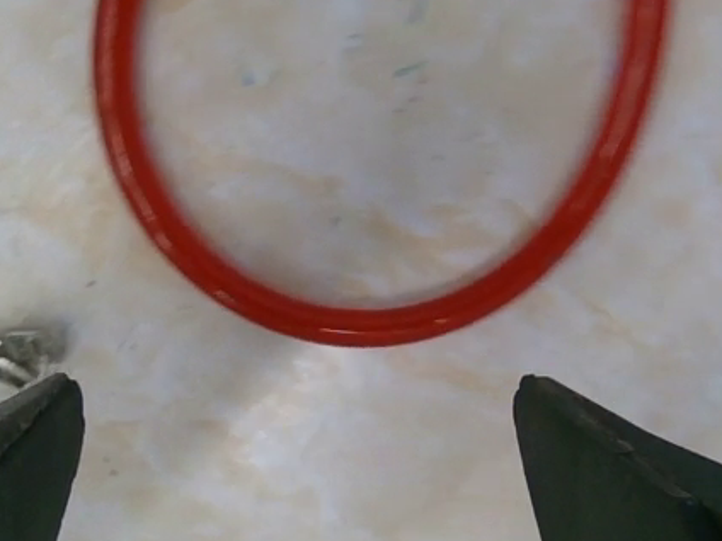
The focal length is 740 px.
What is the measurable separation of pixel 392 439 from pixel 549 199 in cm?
9.9

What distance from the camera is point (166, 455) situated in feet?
0.840

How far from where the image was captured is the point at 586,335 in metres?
0.260

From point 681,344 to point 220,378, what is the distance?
162mm

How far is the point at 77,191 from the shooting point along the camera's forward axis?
0.769 feet

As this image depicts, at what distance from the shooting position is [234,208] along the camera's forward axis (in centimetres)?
24.0

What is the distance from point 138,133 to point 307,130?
0.053m

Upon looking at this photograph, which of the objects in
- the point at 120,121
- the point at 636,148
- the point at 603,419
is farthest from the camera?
the point at 636,148

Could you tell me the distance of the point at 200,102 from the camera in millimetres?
232

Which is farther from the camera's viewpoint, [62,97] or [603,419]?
[62,97]

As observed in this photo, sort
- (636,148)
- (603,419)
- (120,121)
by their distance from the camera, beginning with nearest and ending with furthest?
(603,419)
(120,121)
(636,148)

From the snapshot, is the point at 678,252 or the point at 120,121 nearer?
the point at 120,121

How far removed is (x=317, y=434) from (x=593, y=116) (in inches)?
5.59

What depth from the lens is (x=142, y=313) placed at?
24.5 cm

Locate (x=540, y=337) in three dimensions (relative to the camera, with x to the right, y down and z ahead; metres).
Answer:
(0.062, 0.023, 0.259)

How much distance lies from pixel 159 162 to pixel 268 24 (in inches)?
2.18

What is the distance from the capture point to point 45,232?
0.236m

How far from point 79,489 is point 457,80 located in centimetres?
19.2

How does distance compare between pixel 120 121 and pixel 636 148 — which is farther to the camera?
pixel 636 148

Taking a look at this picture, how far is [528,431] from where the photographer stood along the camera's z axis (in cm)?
14.2

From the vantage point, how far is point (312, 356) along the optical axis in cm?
25.3

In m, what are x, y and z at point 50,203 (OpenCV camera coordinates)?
(-0.101, -0.022, 0.234)

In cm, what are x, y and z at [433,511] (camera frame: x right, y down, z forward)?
(2.6, 8.8, 27.0)
